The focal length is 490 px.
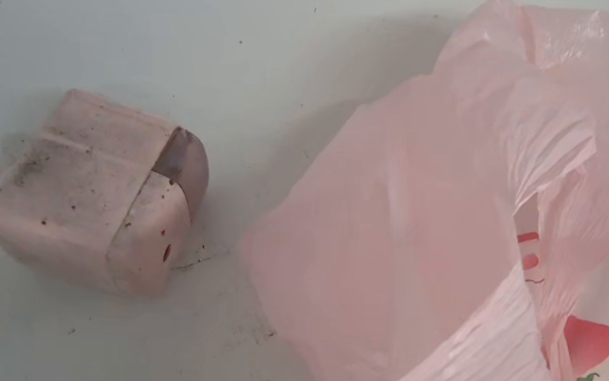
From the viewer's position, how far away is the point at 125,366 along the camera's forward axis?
0.282 metres

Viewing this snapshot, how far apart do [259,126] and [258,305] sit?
12.0 cm

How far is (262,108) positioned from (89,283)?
0.153 meters

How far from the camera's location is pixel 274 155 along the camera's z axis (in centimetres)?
35.5

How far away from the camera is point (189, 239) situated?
319mm

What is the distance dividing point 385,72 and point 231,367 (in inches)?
9.62

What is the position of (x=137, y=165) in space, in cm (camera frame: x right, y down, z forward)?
(-7.5, -0.8, 27.7)

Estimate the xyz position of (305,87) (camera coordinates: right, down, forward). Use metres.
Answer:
(0.007, -0.068, 0.388)

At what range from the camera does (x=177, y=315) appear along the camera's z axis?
0.297 meters

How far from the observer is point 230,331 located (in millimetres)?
294

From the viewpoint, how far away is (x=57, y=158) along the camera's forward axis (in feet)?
0.899

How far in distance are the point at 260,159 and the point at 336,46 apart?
0.121 meters

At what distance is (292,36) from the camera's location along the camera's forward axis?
410mm

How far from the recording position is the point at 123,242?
259 millimetres

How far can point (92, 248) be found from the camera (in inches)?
10.10

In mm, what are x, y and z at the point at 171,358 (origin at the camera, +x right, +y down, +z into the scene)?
(-66, 86, 285)

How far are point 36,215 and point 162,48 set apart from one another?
161 millimetres

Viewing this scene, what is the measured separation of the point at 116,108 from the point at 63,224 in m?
0.064
